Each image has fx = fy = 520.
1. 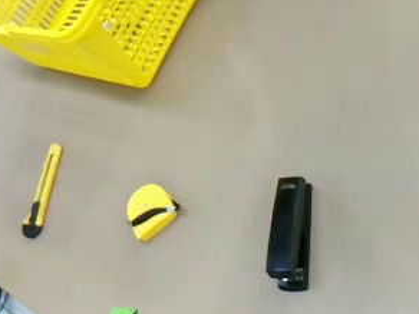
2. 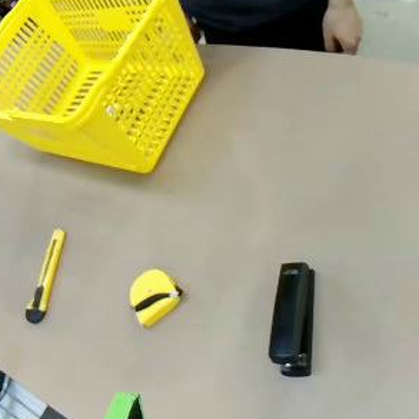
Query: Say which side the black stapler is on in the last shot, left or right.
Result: right
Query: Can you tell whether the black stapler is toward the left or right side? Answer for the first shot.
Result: right
